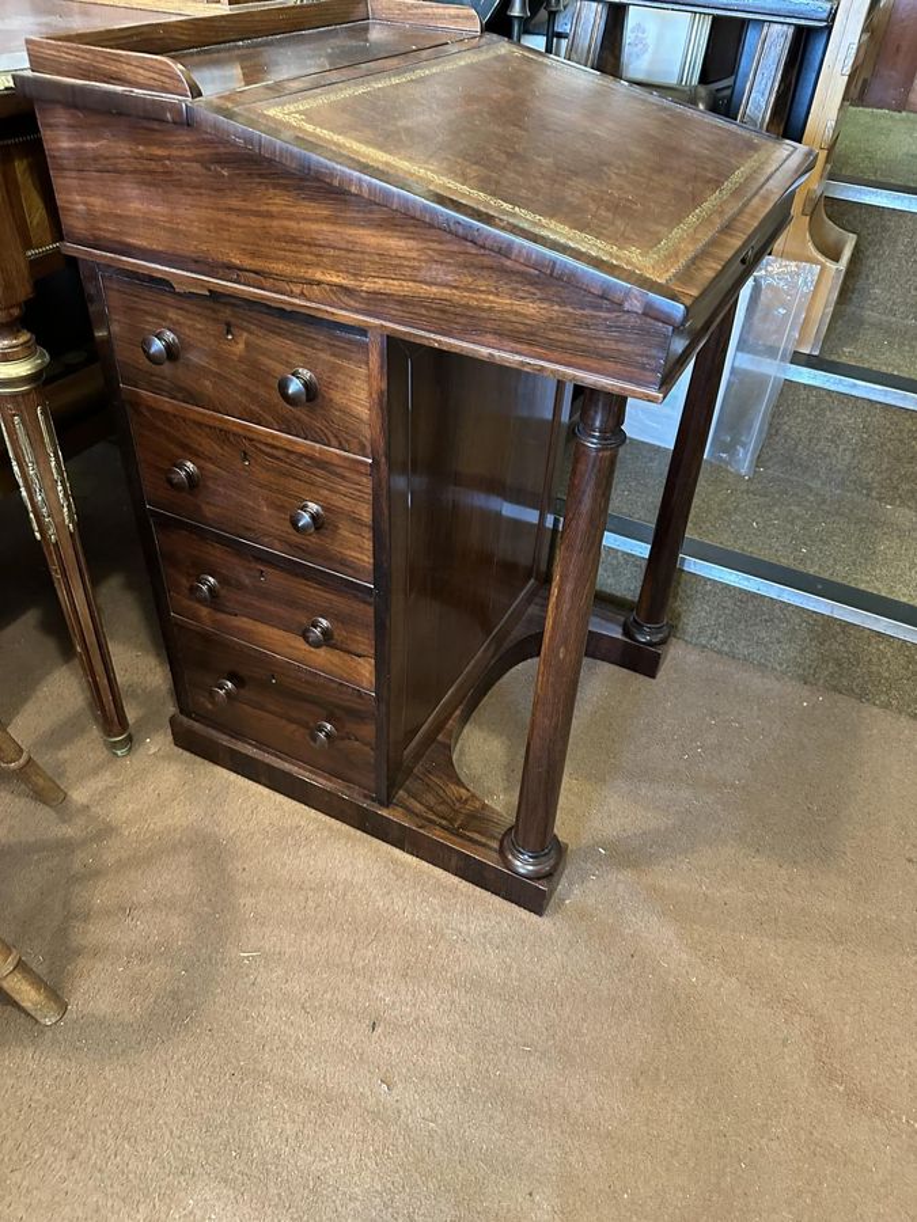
Prompt: How long do you think the sloped desk lid at (x=545, y=158) is?
Response: 50.2 cm

Prompt: Need the desk plinth base at (x=432, y=780)'s length.
Response: 55.1 cm

Prompt: What's the depth to the sloped desk lid at (x=545, y=158)?
Response: 105.2 cm

Prompt: Now determine: the desk side panel at (x=326, y=250) or the desk plinth base at (x=432, y=780), which is farther from the camera?
Response: The desk plinth base

